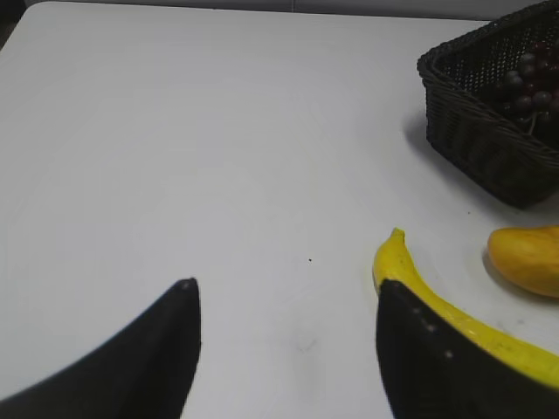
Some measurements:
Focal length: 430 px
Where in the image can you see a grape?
(530, 85)
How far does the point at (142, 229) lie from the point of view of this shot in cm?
40.4
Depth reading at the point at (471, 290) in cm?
38.4
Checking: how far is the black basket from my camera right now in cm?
41.9
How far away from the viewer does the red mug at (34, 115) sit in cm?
Not found
